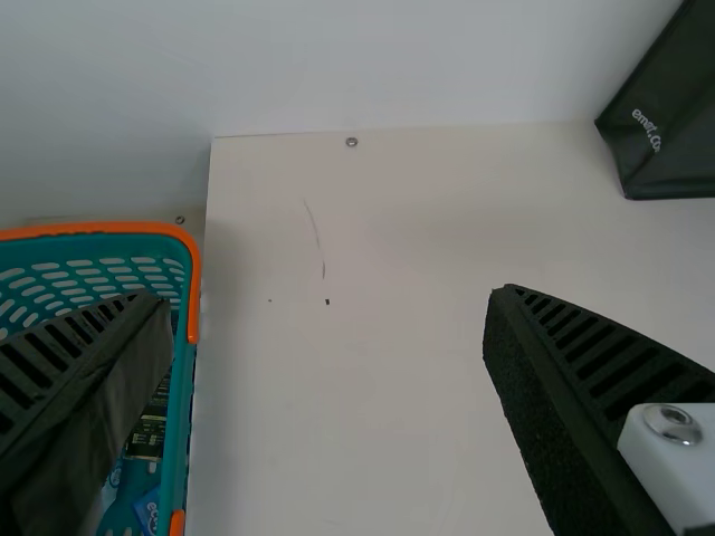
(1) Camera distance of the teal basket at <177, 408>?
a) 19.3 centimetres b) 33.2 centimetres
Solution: b
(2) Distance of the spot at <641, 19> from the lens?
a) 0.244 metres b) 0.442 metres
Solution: b
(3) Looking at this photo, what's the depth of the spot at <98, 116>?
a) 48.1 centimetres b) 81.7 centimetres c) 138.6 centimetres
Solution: a
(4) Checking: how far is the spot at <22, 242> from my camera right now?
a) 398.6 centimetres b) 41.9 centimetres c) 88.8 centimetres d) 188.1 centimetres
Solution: b
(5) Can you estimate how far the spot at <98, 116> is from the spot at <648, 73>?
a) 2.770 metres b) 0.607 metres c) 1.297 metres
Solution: b
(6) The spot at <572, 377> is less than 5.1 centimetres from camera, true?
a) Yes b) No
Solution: b
